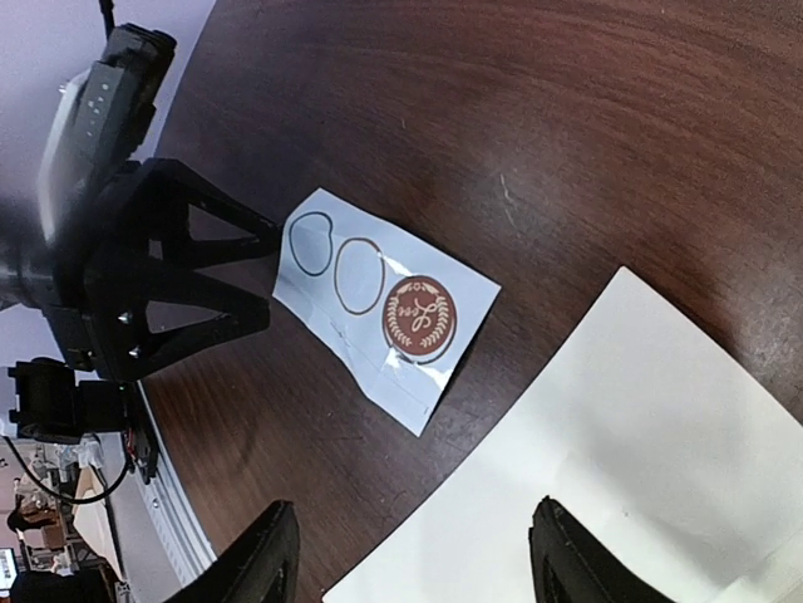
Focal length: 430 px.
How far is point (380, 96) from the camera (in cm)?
18.7
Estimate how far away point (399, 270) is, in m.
0.166
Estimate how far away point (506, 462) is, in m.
0.134
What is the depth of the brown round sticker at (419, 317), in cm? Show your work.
True size ≈ 3.0 cm
Endpoints: (400, 349), (441, 284)
Apparent size = sqrt((441 - 400)^2 + (349 - 284)^2) = 77 px
Distance = focal length * true size / apparent size = 430 * 3.0 / 77 = 16.8 cm
